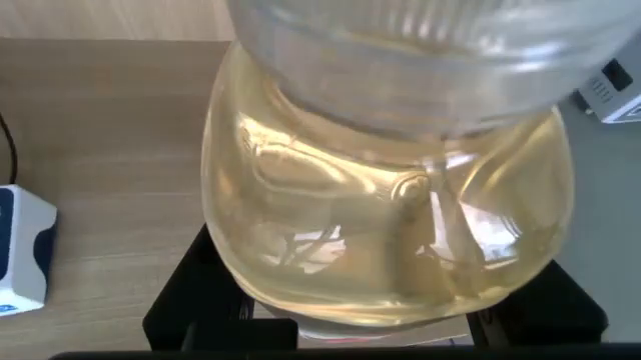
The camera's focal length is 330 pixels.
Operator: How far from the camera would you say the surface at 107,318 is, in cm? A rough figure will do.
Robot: about 32 centimeters
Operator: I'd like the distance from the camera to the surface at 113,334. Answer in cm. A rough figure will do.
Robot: about 31 centimeters
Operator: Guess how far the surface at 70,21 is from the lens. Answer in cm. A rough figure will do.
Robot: about 47 centimeters
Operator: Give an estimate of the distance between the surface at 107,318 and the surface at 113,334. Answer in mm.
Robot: about 17 millimeters
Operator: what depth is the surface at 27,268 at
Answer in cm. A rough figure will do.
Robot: about 29 centimeters
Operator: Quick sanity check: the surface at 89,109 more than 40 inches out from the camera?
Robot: no
